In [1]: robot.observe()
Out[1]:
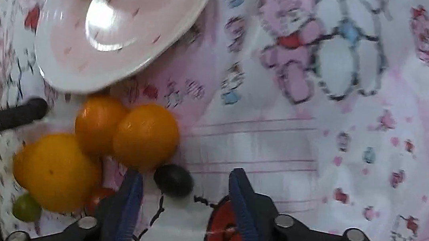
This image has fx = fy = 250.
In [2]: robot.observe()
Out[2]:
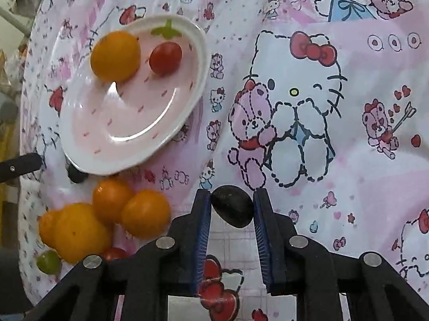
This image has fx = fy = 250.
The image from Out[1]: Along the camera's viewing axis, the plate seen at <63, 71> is 19.5 cm out.
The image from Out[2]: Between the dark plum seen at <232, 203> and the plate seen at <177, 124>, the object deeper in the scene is the plate.
